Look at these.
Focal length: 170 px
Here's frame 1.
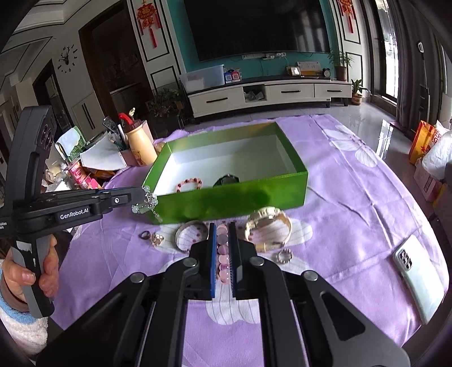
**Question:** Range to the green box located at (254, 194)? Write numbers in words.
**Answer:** Twenty-five centimetres

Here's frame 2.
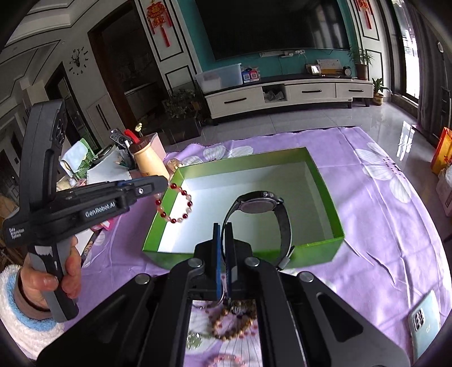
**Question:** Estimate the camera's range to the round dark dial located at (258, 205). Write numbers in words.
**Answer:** Thirteen centimetres

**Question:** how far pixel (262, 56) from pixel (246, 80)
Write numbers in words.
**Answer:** Forty-one centimetres

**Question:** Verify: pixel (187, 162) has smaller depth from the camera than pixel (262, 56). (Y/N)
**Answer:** Y

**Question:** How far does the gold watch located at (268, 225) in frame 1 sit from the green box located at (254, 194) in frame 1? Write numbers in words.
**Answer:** Six centimetres

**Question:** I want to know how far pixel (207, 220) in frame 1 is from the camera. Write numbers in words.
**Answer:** Twenty-nine centimetres

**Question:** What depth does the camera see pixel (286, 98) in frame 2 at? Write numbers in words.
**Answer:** One hundred fifty-nine centimetres

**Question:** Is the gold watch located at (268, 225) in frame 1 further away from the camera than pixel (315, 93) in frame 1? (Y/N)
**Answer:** N

